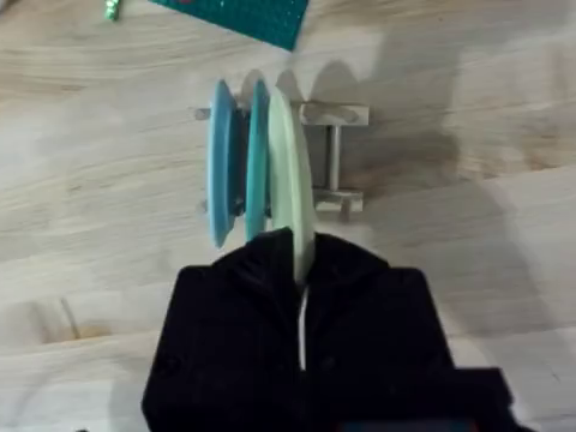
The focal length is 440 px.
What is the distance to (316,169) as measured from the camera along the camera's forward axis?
0.36 metres

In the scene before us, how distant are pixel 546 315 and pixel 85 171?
16.37 inches

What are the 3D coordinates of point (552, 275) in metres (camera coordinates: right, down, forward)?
(0.215, 0.048, 0.353)

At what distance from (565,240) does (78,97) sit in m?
0.42

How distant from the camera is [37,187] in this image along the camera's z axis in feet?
1.34

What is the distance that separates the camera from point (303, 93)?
1.146 ft

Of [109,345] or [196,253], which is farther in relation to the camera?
[109,345]

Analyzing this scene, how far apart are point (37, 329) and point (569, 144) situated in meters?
0.51

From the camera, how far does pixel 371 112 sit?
34.5cm

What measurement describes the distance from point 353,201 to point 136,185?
192 millimetres

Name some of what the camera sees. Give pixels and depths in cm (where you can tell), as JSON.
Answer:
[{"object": "dish rack", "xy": [327, 156], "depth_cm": 35.7}, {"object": "pale cream plate", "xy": [282, 168]}]

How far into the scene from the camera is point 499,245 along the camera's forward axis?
354 mm

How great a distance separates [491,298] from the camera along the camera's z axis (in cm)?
36.6

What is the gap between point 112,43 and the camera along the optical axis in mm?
365

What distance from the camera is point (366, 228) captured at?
0.37 meters

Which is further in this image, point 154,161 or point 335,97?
point 154,161

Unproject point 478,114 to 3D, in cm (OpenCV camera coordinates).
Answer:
(14.6, -7.8, 33.3)

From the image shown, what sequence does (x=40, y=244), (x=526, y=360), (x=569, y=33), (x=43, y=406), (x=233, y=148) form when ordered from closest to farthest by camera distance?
(x=233, y=148) < (x=569, y=33) < (x=526, y=360) < (x=40, y=244) < (x=43, y=406)
